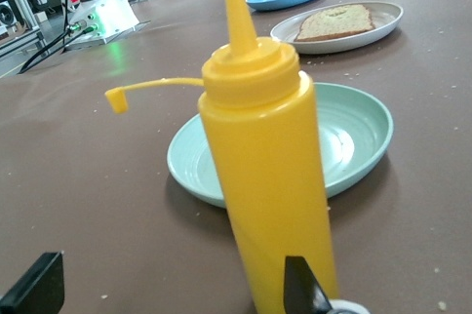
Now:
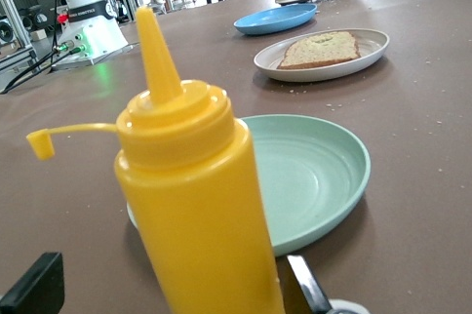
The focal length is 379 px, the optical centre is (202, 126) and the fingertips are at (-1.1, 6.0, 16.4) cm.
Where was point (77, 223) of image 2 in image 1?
[117, 186]
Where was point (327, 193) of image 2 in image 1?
[351, 150]
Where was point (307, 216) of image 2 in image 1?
[334, 171]
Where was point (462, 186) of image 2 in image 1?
out of view
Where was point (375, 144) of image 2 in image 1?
[393, 108]
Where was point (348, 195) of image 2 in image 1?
[373, 151]
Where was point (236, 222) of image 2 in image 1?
[300, 156]
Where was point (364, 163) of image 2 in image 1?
[386, 123]
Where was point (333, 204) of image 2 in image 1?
[358, 159]
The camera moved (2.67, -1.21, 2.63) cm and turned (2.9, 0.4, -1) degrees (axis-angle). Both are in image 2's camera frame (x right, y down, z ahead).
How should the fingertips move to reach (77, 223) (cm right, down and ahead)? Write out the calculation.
Same point in image 1: (117, 186)
Lens distortion: small
Corrected for the turn = (117, 186) rotated by (-2.9, -0.4, 1) degrees = (112, 204)
Parallax in x = 112 - 77 = 35 px
Pixels from centre = 112 - 202 = -90 px
Depth = (focal length × move right - pixels from centre × move ahead) / parallax = (379 × 2.67 - (-90) × 2.63) / 35 = (1011.93 - (-236.7)) / 35 = 1248.63 / 35 = 35.7 cm
Right of the camera = (x - centre x) × depth / focal length = (77 - 202) × 35.7 / 379 = -11.8 cm
Down from the camera = (y - centre y) × depth / focal length = (223 - 126) × 35.7 / 379 = 9.1 cm
From the fingertips = (right, down, depth) - fingertips = (-11.8, 9.1, 35.7) - (-1.1, 6.0, 16.4) = (-10.7, 3.1, 19.3) cm
Would the fingertips close on that exact spot? no
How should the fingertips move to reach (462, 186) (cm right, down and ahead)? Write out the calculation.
Same point in image 1: out of view, so can't triangulate
Depth ≈ 27.0 cm
Right of the camera ≈ 18.8 cm
Down from the camera ≈ 4.3 cm
From the fingertips = (right, down, depth) - fingertips = (18.8, 4.3, 27.0) - (-1.1, 6.0, 16.4) = (19.9, -1.7, 10.6) cm
Would the fingertips close on that exact spot? no
